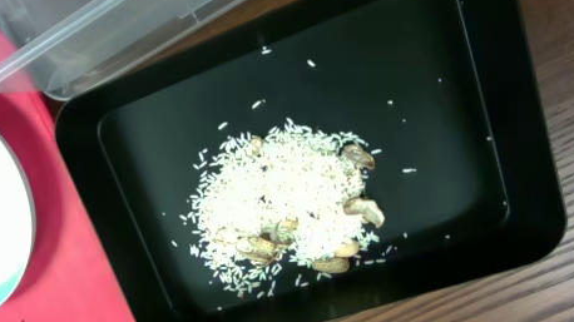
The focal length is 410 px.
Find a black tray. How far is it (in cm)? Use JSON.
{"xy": [416, 44], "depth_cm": 25.0}
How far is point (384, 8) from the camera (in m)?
0.25
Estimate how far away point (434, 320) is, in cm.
29.2
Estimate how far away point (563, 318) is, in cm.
27.9
